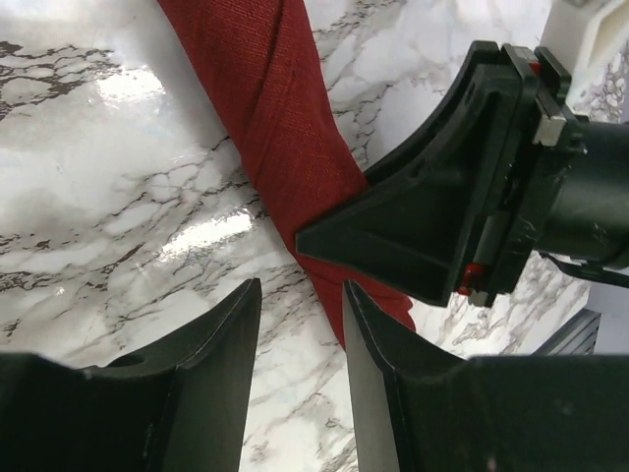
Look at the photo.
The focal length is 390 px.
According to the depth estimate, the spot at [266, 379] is 24 cm from the camera.
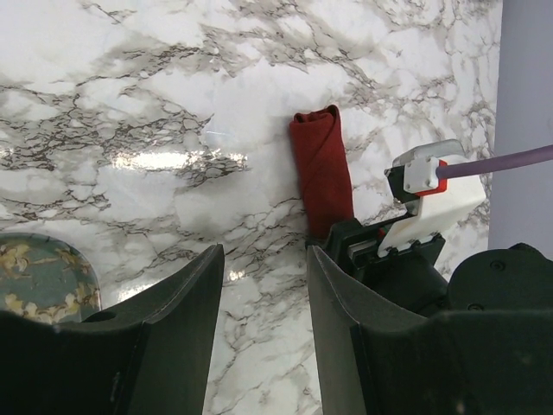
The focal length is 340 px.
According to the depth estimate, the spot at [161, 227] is 27 cm from the camera.
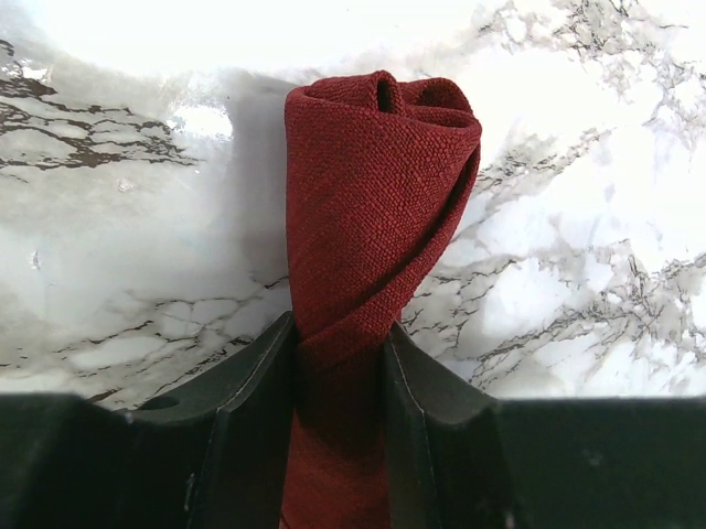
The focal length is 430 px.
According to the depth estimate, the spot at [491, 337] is 22 cm from the camera.
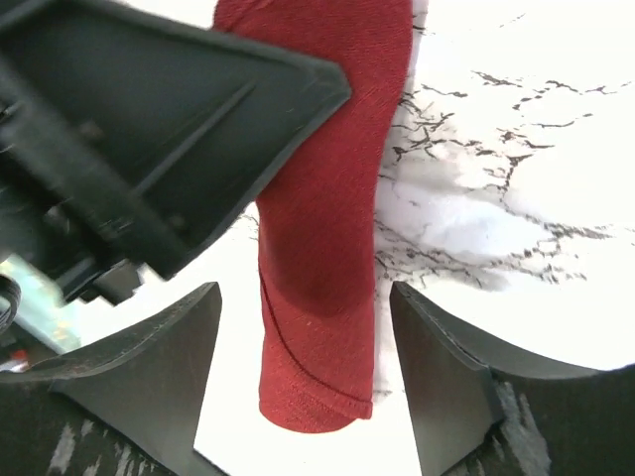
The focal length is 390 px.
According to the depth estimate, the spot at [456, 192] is 15 cm from the camera.
